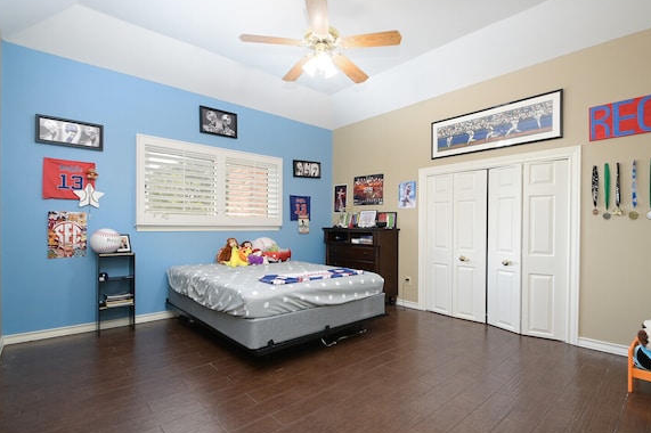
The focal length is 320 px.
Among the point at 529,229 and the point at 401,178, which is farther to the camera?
the point at 401,178

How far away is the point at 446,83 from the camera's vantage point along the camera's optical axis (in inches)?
170

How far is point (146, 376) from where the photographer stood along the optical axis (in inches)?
103

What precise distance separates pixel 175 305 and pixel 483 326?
3846mm

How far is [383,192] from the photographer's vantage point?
17.1 feet

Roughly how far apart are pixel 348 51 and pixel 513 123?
2.18 meters

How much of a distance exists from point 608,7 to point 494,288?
3.01 meters

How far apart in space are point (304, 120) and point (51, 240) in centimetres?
388

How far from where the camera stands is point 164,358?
298cm

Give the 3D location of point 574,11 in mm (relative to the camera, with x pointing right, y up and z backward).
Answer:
(2360, 1936, -3014)

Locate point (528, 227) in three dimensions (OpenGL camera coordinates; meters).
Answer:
(2.32, -0.13, -3.58)

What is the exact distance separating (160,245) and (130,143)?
1315 millimetres

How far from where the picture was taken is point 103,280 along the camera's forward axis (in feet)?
12.0

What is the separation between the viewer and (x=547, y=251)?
344 cm

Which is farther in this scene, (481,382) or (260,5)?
(260,5)

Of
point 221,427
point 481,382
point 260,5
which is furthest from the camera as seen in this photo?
point 260,5

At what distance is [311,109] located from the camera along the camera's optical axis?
5560 millimetres

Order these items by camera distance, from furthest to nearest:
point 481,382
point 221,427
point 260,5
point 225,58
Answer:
point 225,58 > point 260,5 > point 481,382 > point 221,427

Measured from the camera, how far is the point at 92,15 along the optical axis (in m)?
3.43

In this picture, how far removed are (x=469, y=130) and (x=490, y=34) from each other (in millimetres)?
1081

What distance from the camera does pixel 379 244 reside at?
4.68 metres

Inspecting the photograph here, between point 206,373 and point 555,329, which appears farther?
point 555,329

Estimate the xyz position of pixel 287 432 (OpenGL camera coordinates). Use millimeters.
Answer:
(-220, -1282, -1870)
